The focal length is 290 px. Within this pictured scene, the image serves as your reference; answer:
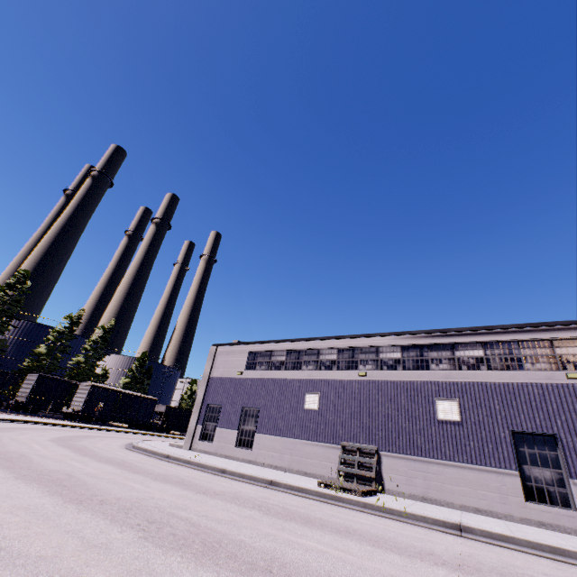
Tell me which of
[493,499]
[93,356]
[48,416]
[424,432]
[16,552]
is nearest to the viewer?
[16,552]

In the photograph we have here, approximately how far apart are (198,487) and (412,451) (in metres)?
9.85

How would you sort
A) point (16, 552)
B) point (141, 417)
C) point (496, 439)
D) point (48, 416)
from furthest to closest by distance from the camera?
1. point (141, 417)
2. point (48, 416)
3. point (496, 439)
4. point (16, 552)

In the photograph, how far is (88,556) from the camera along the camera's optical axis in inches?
150

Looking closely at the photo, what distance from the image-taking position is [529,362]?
13.1 meters

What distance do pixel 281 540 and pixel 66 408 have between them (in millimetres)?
44877

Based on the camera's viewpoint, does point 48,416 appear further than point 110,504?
Yes

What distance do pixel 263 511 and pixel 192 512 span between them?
2.09 metres

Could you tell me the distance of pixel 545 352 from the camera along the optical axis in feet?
42.5

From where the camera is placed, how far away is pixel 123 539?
14.8 ft

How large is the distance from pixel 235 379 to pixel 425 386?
1302 cm

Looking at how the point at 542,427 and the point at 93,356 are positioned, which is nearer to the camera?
the point at 542,427

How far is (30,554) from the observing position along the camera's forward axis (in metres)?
3.64

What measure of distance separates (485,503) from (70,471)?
15222 mm

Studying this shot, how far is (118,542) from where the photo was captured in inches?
173

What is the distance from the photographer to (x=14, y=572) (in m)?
3.20

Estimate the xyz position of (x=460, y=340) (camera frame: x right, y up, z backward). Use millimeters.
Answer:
(8860, -2674, -14883)

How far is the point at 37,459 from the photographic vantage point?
32.6ft

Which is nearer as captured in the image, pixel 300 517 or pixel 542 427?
pixel 300 517

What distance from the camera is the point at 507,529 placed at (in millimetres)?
9203

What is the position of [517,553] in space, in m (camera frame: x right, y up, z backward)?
(6.05, -7.00, -7.63)

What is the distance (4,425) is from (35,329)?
3545 cm

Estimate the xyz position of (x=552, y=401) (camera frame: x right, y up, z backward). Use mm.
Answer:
(10962, -4703, -11992)
